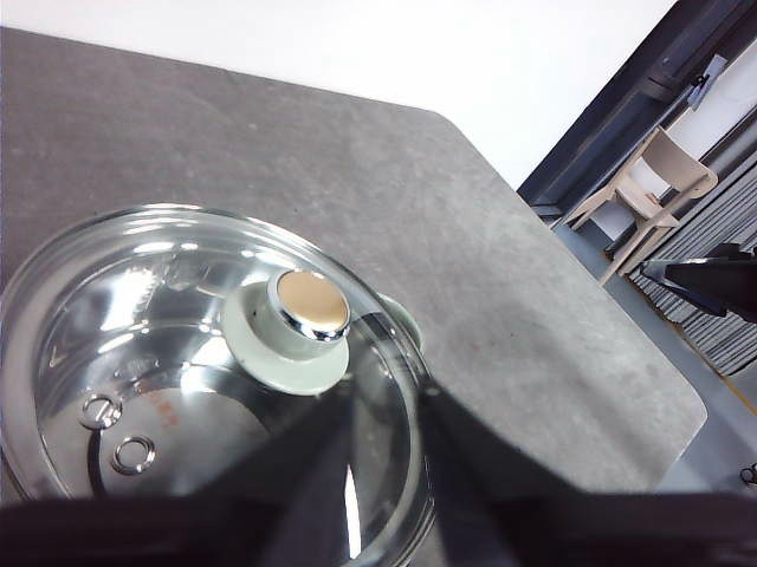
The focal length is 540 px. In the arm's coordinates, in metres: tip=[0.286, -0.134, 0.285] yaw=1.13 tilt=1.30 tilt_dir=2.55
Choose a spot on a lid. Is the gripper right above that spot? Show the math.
Lid: pixel (179, 356)
Spot straight below the gripper: below the picture
Gap right in the picture ≈ -0.046 m
Gap up in the picture ≈ 0.138 m
Picture right, in the arm's axes = (cos(yaw), sin(yaw)) = (cos(1.13), sin(1.13)) = (0.427, 0.904)
Picture up, in the arm's axes = (-sin(yaw), cos(yaw)) = (-0.904, 0.427)
Move = gap right × picture right + gap up × picture up = -0.046 × (0.427, 0.904) + 0.138 × (-0.904, 0.427) = (-0.144, 0.017) m
Target = tip + move = (0.286, -0.134) + (-0.144, 0.017) = (0.142, -0.117) m
Length of the move = √((-0.144)² + 0.017²) = 0.145 m
Lined up (within 0.02 m)? 0.145 ≥ 0.02, so no
